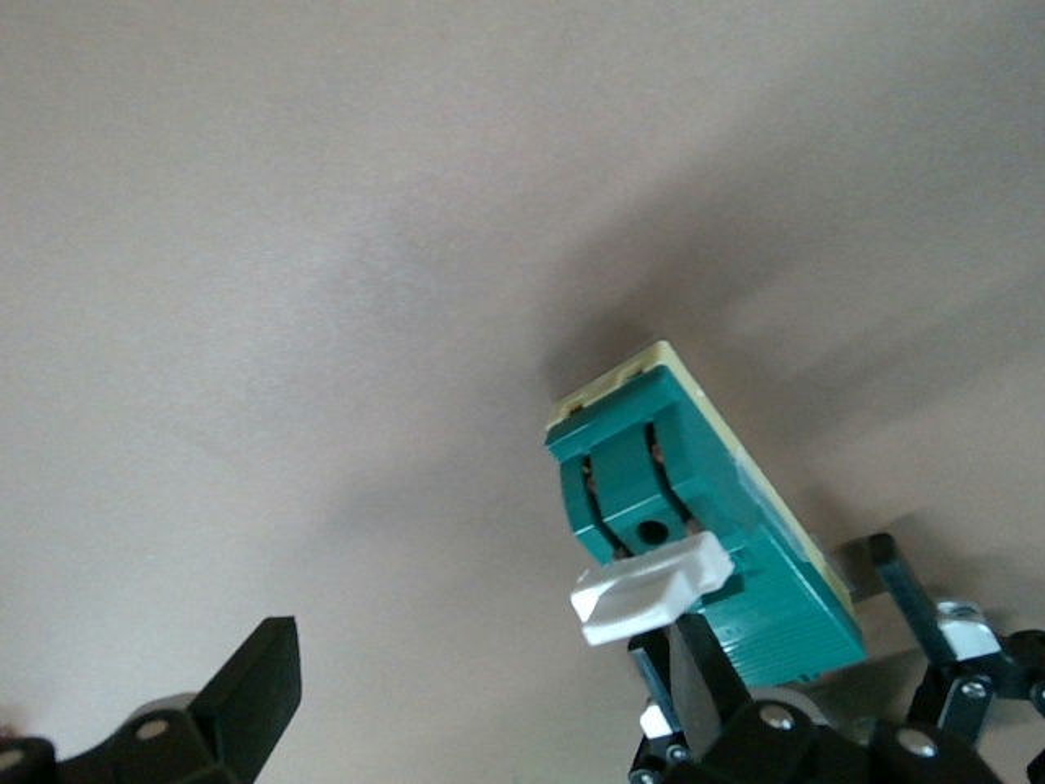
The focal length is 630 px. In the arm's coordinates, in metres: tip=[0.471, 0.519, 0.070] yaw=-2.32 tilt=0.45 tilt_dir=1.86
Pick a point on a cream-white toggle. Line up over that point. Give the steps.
Cream-white toggle: at (629, 596)
Where the gripper would land: (540, 469)
Gap right in the image: about 0.037 m
Gap up in the image: about 0.014 m, ignoring height (the point only appears below the landing spot because of the viewpoint)
Image right, in the arm's axes = (cos(yaw), sin(yaw)) = (cos(-2.32), sin(-2.32)) = (-0.681, -0.732)
Image up, in the arm's axes = (-sin(yaw), cos(yaw)) = (0.732, -0.681)
Move = gap right * image right + gap up * image up = 0.037 * (-0.681, -0.732) + 0.014 * (0.732, -0.681) = (-0.015, -0.037) m
Goal = tip + move = (0.471, 0.519) + (-0.015, -0.037) = (0.456, 0.482) m
Length of the move = sqrt((-0.015)^2 + (-0.037)^2) = 0.040 m
Already lined up (within 0.02 m)? 0.040 >= 0.02, so no
